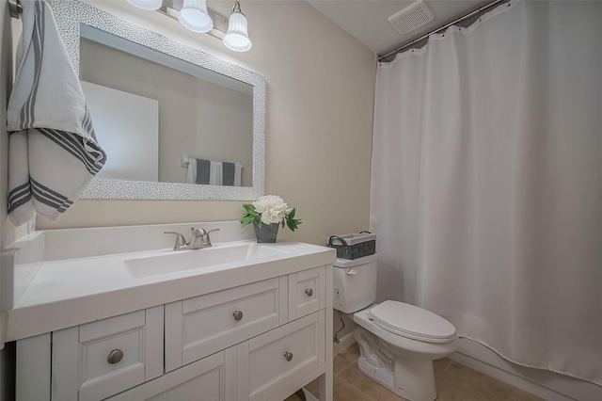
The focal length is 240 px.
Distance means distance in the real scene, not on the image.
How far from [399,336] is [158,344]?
115 centimetres

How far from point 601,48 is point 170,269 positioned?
7.52 ft

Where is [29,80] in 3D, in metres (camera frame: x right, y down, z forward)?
(-0.57, -0.25, 0.50)

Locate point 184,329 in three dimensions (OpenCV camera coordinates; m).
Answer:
(-0.32, 0.36, 0.66)

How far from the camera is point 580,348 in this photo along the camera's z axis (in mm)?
1218

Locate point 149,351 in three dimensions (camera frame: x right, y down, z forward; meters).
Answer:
(-0.38, 0.38, 0.60)

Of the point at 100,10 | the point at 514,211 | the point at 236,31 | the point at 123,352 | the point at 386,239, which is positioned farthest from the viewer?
the point at 386,239

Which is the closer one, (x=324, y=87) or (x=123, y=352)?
(x=123, y=352)

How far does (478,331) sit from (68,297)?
203 cm

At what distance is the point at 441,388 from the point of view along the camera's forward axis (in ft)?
4.61

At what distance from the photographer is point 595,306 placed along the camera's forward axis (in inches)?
46.9

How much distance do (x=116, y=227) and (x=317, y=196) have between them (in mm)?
1111

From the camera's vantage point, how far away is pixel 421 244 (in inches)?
68.8

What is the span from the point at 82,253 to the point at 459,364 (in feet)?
7.30

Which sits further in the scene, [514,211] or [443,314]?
[443,314]

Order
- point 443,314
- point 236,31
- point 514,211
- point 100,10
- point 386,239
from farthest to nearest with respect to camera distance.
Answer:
point 386,239 > point 443,314 > point 514,211 > point 236,31 > point 100,10

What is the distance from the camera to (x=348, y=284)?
1495mm

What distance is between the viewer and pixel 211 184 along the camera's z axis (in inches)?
46.6

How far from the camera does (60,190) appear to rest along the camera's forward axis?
0.54 metres

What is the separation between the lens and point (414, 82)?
1.87 meters

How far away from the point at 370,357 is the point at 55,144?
1.80 m

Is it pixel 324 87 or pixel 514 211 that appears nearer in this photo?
pixel 514 211

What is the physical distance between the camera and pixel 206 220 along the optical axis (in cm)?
116
